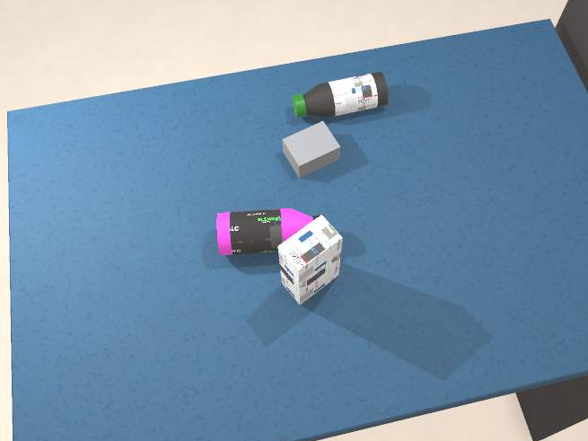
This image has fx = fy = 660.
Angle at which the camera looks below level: 64 deg
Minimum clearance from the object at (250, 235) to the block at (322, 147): 6.1 centimeters
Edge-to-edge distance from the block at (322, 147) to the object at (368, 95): 1.5 centimeters
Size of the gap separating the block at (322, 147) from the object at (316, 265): 11.3 centimeters
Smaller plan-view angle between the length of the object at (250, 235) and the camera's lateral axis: 4 deg
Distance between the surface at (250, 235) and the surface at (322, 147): 16.0 centimeters
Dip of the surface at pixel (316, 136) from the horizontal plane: 0 deg
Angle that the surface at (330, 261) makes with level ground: 90 deg
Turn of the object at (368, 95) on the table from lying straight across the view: 14 deg
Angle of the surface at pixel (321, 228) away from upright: 90 deg
